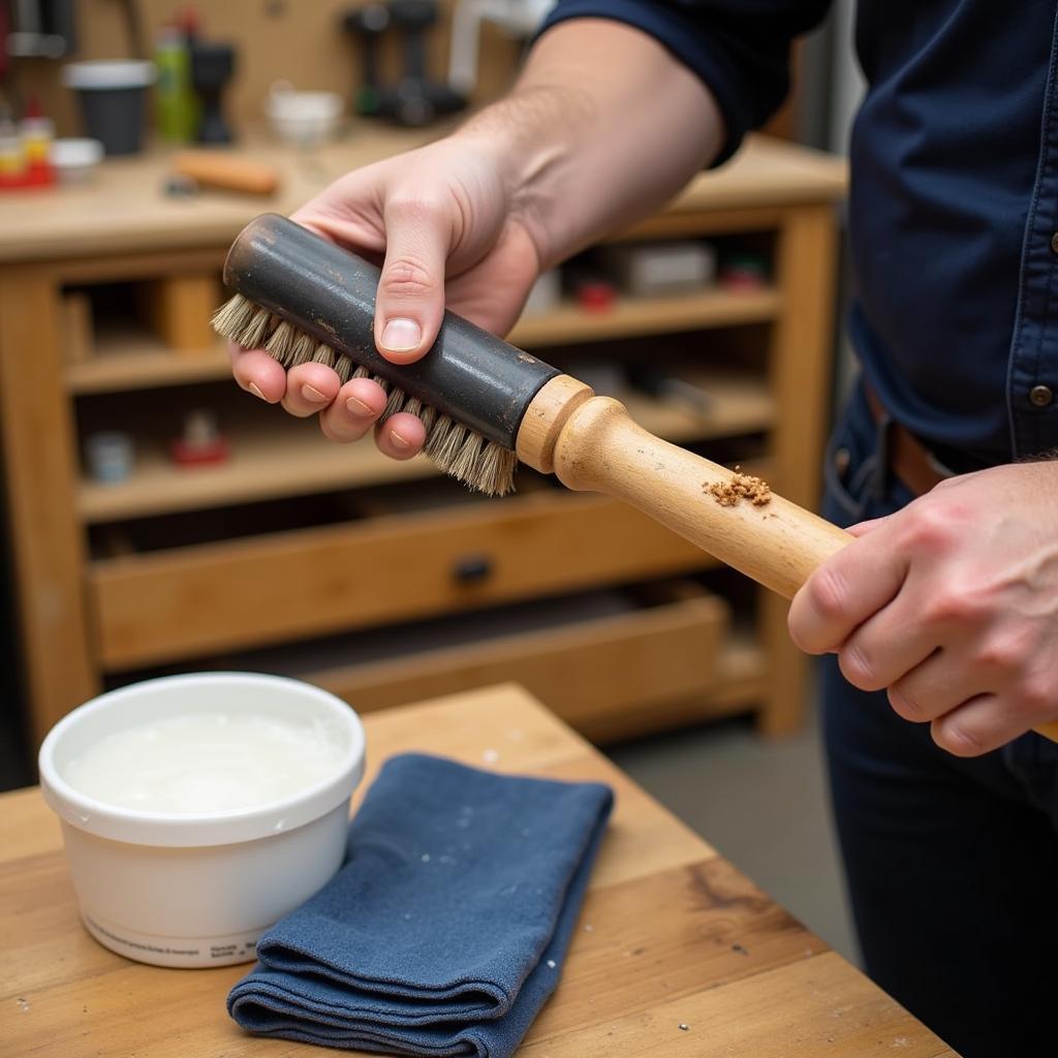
> Which has more distance from the camera: the green bottle or point (x=955, y=246)? Tell me briefly.
the green bottle
> Which has more distance from the camera: point (x=883, y=136) or the black tool on shelf located at (x=212, y=88)? Tell me briefly.
the black tool on shelf located at (x=212, y=88)
> Which has more distance from the camera: point (x=172, y=594) or point (x=740, y=608)? Tell me briefly.
point (x=740, y=608)
